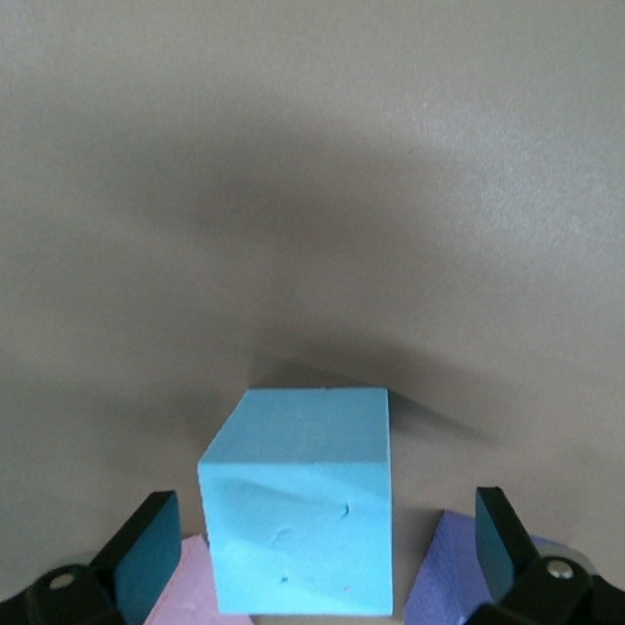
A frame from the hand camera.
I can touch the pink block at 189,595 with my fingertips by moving 6 cm left, 7 cm down and 4 cm forward.
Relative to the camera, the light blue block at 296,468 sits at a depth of 16 cm.
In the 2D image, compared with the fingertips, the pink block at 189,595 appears lower.
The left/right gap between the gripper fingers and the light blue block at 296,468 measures 1 cm left.
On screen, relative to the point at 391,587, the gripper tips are higher.
